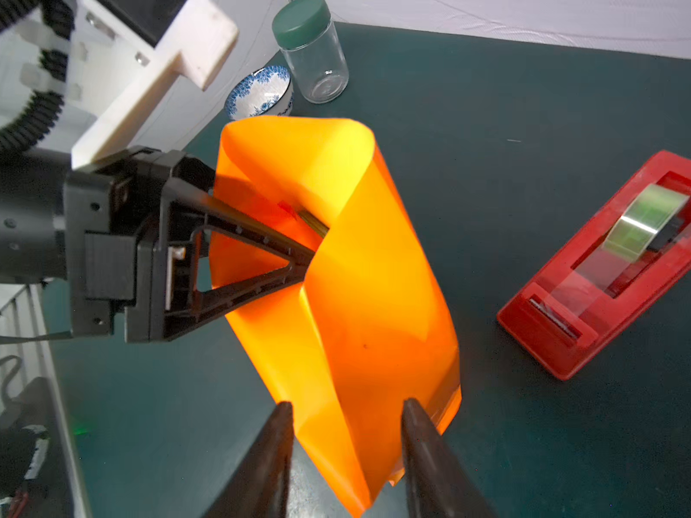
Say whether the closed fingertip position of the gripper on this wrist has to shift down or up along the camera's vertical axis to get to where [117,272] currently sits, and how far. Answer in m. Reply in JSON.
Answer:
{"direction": "up", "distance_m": 0.043}

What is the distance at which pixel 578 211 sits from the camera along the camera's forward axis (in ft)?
0.877

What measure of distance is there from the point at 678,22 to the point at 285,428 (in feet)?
1.631

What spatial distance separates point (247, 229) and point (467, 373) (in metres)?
0.205

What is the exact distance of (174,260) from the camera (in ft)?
0.404

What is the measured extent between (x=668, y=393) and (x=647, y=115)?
250 millimetres

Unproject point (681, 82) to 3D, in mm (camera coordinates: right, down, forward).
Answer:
(337, -167, 286)

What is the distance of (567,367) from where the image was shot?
20.2 centimetres

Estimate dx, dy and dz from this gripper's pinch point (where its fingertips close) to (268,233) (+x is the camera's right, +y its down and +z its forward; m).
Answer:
(-0.037, -0.060, 0.049)

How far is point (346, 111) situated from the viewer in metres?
0.444

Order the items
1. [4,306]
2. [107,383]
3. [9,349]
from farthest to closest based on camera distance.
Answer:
[4,306] > [9,349] > [107,383]

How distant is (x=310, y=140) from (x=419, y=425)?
4.36 inches

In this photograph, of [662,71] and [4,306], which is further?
[4,306]

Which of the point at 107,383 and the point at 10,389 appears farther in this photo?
the point at 10,389

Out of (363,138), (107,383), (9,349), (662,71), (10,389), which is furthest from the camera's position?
(9,349)

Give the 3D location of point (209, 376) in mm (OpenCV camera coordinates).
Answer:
(-148, 120, 322)

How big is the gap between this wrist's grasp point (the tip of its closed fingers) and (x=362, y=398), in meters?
0.016

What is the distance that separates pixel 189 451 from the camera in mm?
294

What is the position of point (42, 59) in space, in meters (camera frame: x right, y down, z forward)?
(-0.123, -0.076, 0.115)

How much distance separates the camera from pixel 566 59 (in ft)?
1.133

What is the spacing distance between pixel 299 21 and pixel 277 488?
46.0cm

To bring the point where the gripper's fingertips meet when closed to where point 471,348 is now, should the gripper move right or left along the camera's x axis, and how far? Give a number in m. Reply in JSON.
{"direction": "right", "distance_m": 0.108}

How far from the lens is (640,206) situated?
182mm

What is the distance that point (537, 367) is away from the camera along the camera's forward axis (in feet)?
0.748

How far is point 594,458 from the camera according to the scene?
0.646 ft

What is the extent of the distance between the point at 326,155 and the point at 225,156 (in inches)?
2.15

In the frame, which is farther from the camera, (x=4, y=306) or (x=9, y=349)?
(x=4, y=306)
